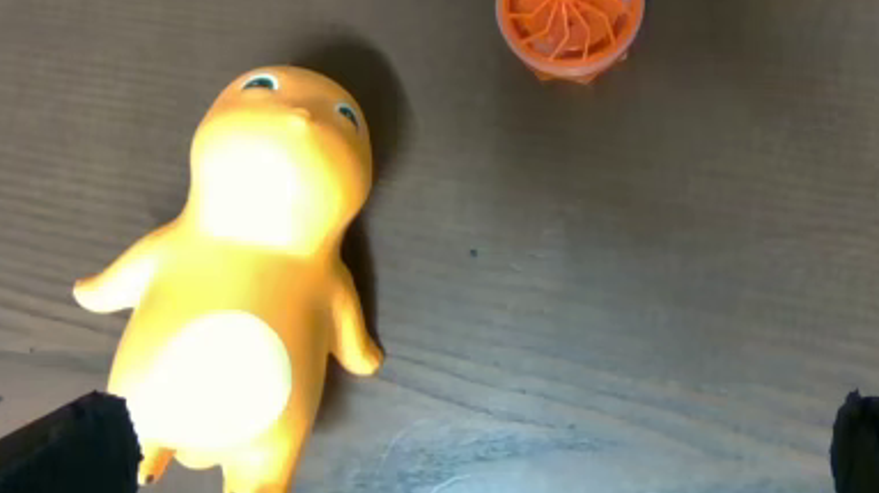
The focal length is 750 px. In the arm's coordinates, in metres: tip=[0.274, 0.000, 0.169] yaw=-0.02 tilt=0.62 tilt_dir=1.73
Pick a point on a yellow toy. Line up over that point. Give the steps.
Yellow toy: pixel (232, 278)
Going straight down, the gripper lands at: (535, 342)
Error right in the image ≈ -0.090 m
Error up in the image ≈ 0.021 m
Image right, in the arm's axes = (cos(yaw), sin(yaw)) = (cos(-0.02), sin(-0.02)) = (1.000, -0.020)
Image up, in the arm's axes = (-sin(yaw), cos(yaw)) = (0.020, 1.000)
Move = error right × image right + error up × image up = -0.090 × (1.000, -0.020) + 0.021 × (0.020, 1.000) = (-0.090, 0.023) m
New position = tip + move = (0.274, 0.000) + (-0.090, 0.023) = (0.184, 0.023) m
Distance to move = √((-0.090)² + 0.023²) = 0.093 m
Lined up before the move (within 0.02 m)? 0.093 ≥ 0.02, so no
